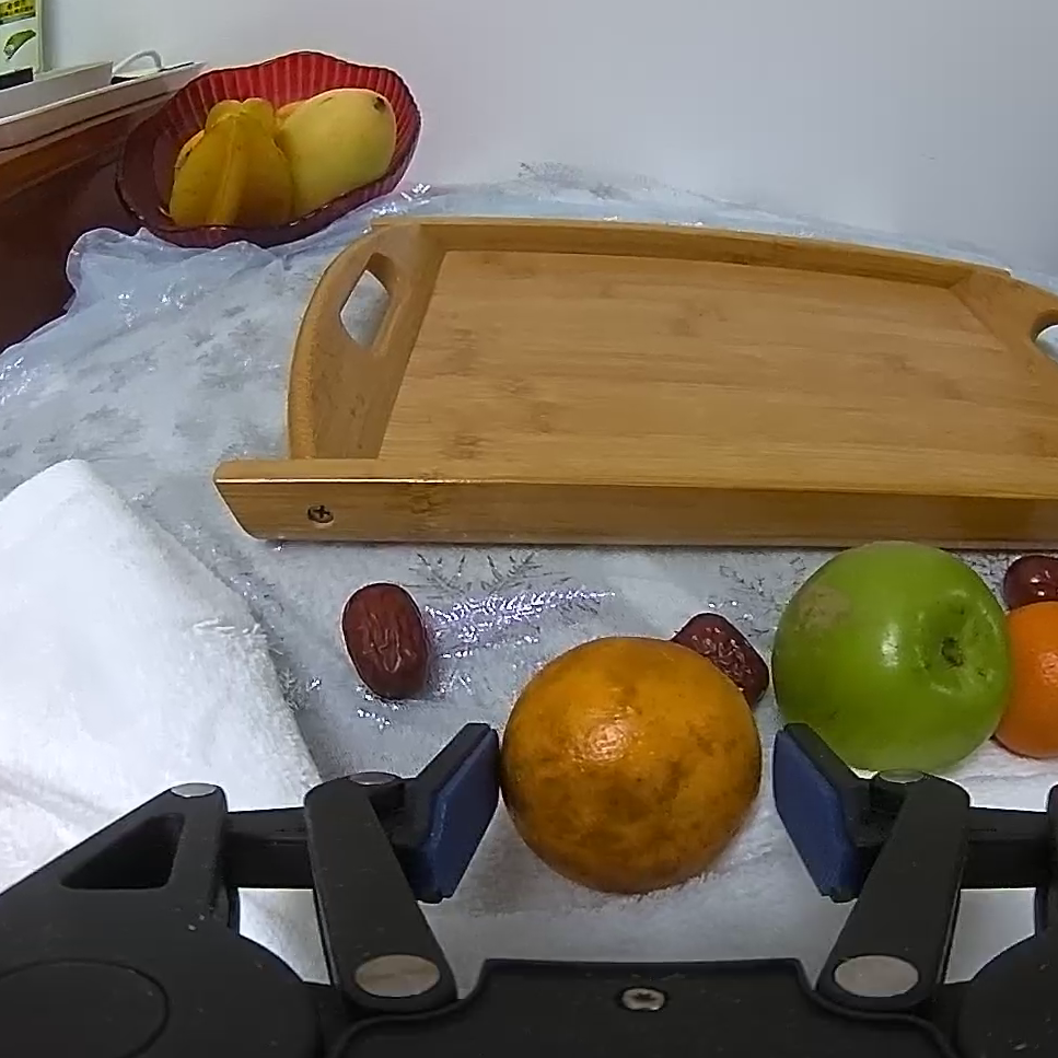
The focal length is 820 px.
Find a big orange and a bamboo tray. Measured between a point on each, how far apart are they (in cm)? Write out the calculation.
Big orange: pixel (630, 753), depth ≈ 14.2 cm
Bamboo tray: pixel (550, 383), depth ≈ 30.5 cm
Difference in the image plane ≈ 10.3 cm
Depth difference = 30.5 − 14.2 = 16.3 cm
Straight-line distance = √(difference in the image plane² + depth difference²) = √(10.3² + 16.3²) = 19.3 cm
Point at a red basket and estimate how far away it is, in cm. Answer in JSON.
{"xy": [295, 77], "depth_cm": 52.2}
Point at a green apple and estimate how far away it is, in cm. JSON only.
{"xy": [892, 649], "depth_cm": 17.0}
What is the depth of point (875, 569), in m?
0.180
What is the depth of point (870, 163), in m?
0.703
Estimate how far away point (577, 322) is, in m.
0.353
